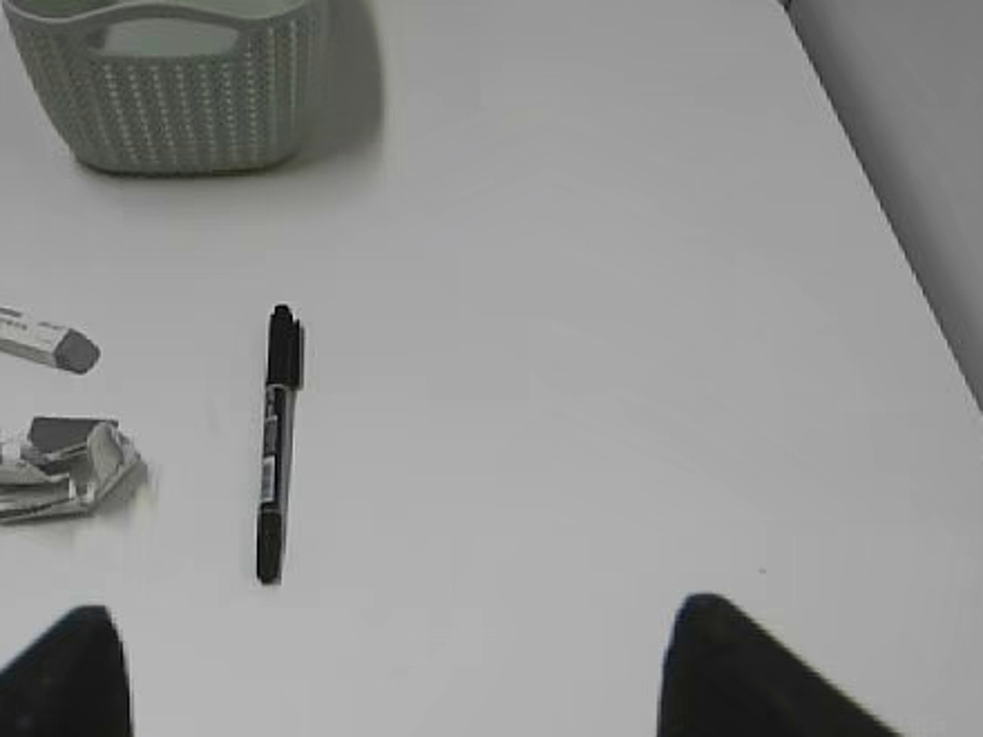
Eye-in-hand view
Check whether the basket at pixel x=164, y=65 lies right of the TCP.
no
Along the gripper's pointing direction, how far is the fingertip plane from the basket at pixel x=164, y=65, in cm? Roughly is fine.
42 centimeters
